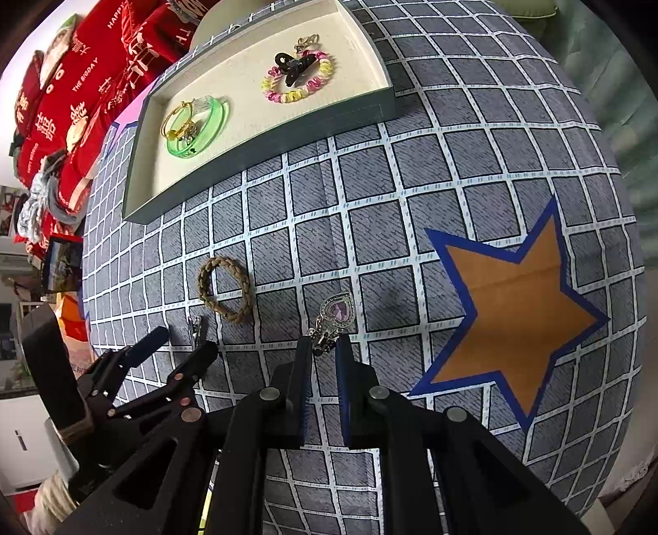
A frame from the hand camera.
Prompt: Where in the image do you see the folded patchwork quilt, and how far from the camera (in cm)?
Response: This photo doesn't show any folded patchwork quilt.

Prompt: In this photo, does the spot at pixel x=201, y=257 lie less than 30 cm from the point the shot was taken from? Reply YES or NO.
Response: YES

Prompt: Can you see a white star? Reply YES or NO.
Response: NO

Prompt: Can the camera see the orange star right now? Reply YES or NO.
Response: YES

